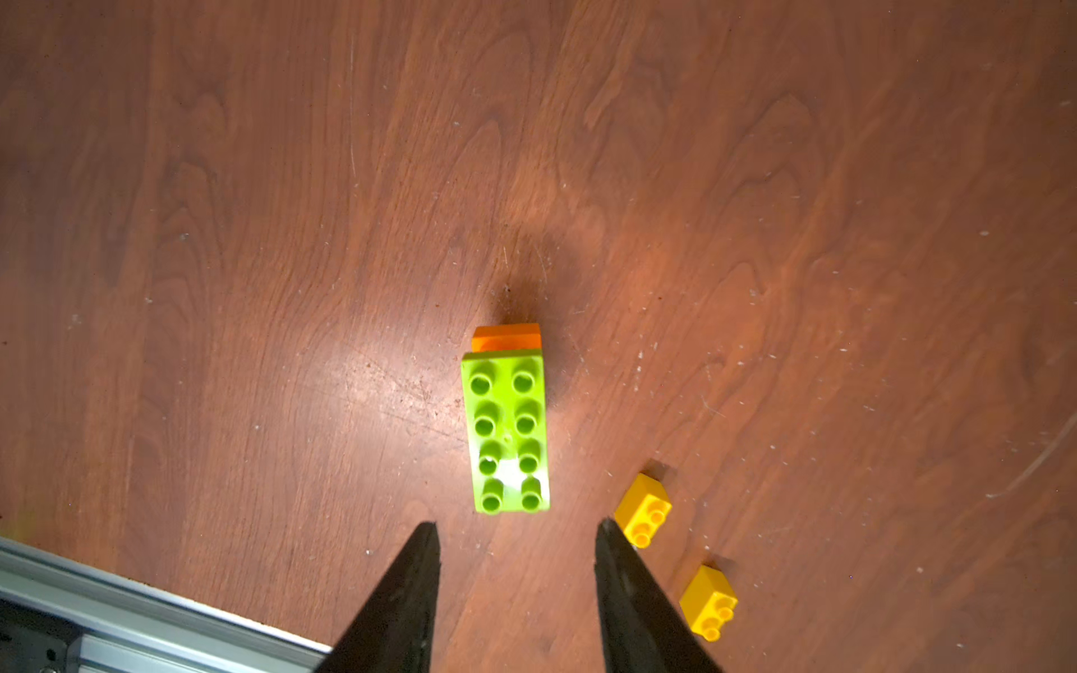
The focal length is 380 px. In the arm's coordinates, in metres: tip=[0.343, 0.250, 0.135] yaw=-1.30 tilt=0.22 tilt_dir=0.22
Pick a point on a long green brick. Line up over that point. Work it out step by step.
Long green brick: at (502, 377)
Where the gripper would land: (521, 432)
Offset right in the image ≈ -0.008 m
Offset up in the image ≈ 0.021 m
Image right, in the arm's axes = (cos(yaw), sin(yaw)) = (cos(-1.30), sin(-1.30)) = (0.267, -0.964)
Image up, in the arm's axes = (-sin(yaw), cos(yaw)) = (0.964, 0.267)
Move = offset right · image right + offset up · image up = -0.008 · (0.267, -0.964) + 0.021 · (0.964, 0.267) = (0.018, 0.013) m
Goal = tip + move = (0.343, 0.250) + (0.018, 0.013) = (0.361, 0.263) m
Length of the move = √(0.018² + 0.013²) = 0.022 m
Lined up to begin with (within 0.02 m)? 0.022 ≥ 0.02, so no
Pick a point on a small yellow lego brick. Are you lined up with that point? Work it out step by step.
Small yellow lego brick: at (645, 506)
Where the gripper would land: (521, 432)
Offset right in the image ≈ 0.070 m
Offset up in the image ≈ -0.069 m
Image right, in the arm's axes = (cos(yaw), sin(yaw)) = (cos(-1.30), sin(-1.30)) = (0.267, -0.964)
Image up, in the arm's axes = (-sin(yaw), cos(yaw)) = (0.964, 0.267)
Move = offset right · image right + offset up · image up = 0.070 · (0.267, -0.964) + (-0.069) · (0.964, 0.267) = (-0.048, -0.086) m
Goal = tip + move = (0.343, 0.250) + (-0.048, -0.086) = (0.295, 0.164) m
Length of the move = √((-0.048)² + (-0.086)²) = 0.098 m
Lined up (within 0.02 m)? 0.098 ≥ 0.02, so no
